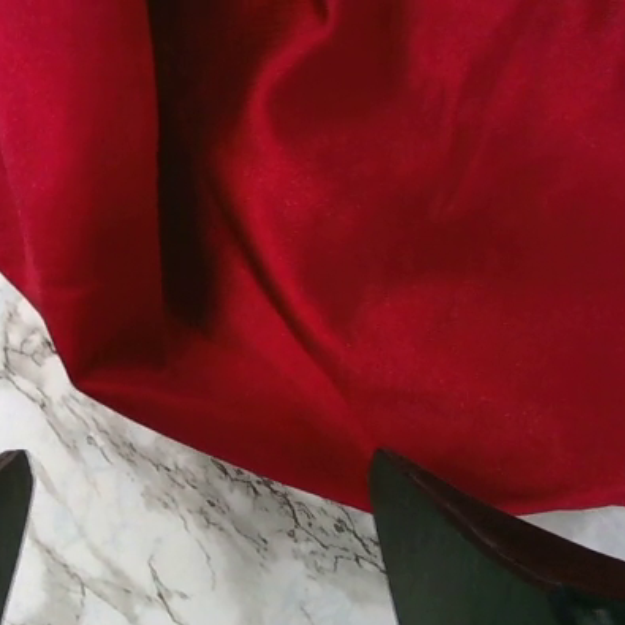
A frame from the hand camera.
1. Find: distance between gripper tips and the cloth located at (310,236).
around 67 mm
